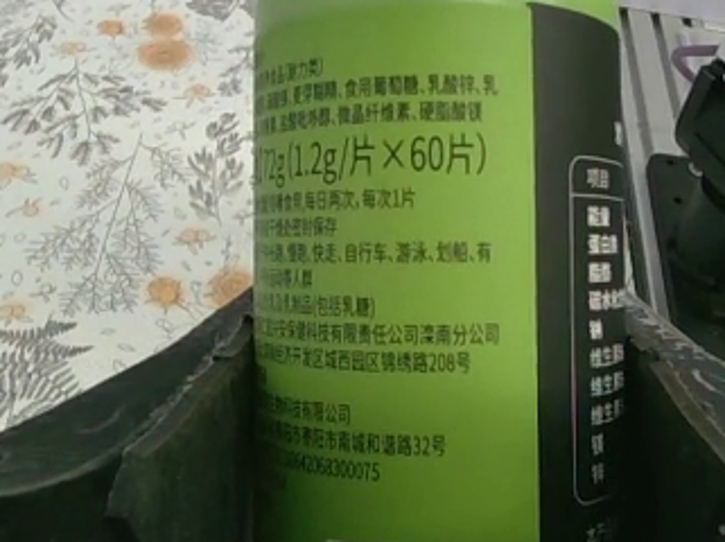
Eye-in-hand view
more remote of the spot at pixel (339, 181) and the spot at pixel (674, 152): The spot at pixel (674, 152).
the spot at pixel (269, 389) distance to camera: 11 cm.
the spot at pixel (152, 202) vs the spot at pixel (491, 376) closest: The spot at pixel (491, 376).
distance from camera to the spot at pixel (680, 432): 9 cm.
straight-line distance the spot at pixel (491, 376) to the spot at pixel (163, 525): 4 cm.
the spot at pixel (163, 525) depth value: 9 cm.
